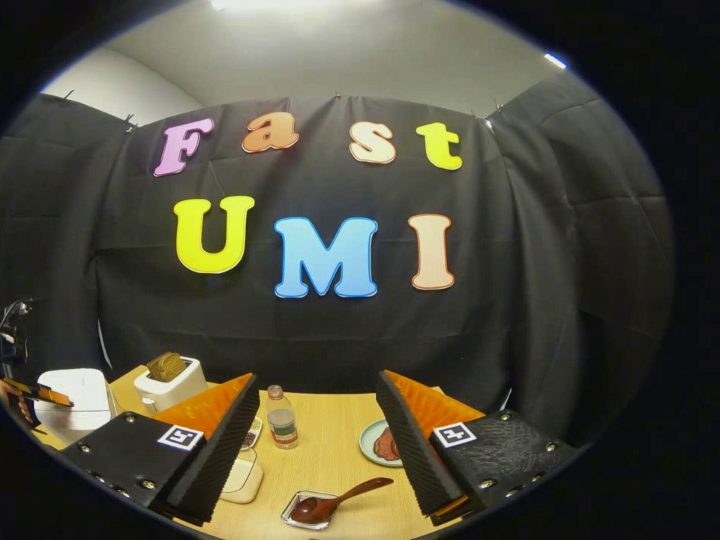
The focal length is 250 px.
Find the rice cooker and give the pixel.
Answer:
(78, 398)

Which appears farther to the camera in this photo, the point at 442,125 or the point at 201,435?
the point at 442,125

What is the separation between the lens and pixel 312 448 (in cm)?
41.3

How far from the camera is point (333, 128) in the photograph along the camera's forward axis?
0.82m

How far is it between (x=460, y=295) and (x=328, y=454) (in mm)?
709

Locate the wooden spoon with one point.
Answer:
[331, 502]

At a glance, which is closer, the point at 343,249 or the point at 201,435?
the point at 201,435

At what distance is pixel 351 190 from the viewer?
2.654 ft

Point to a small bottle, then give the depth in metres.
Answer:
(283, 418), 0.386 metres

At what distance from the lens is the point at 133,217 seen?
0.60 meters

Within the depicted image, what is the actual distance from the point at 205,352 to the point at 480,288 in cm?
107.2

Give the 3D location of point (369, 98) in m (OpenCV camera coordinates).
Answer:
(0.095, -0.916, 0.867)

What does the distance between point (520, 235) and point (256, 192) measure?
3.307 feet

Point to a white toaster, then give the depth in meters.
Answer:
(178,389), 0.386 meters

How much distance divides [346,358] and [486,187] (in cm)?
94.4

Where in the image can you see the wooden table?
(331, 457)

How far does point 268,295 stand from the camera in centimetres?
75.9

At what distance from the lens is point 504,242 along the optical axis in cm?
83.2

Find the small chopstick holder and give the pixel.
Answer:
(304,514)

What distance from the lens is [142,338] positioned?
0.64 metres

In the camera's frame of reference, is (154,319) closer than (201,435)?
No

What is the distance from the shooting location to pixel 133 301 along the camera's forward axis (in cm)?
62.3

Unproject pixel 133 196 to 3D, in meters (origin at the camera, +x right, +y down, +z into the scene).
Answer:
(-0.871, -0.351, 0.585)
